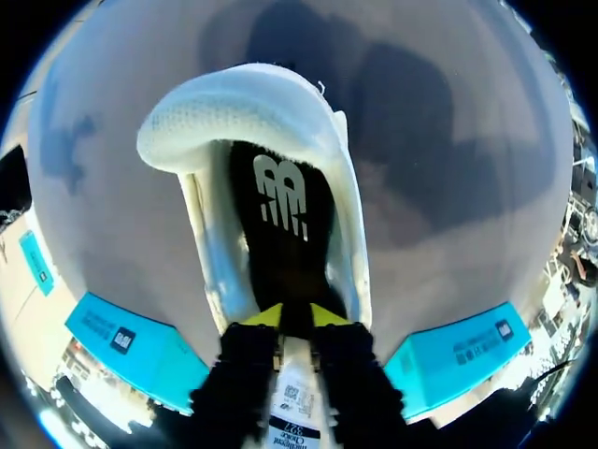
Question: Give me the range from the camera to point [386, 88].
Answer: ~11.3 cm

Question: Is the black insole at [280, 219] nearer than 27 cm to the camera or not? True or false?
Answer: true

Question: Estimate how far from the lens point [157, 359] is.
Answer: ~20.5 cm

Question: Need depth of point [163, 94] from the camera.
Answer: ~11.3 cm

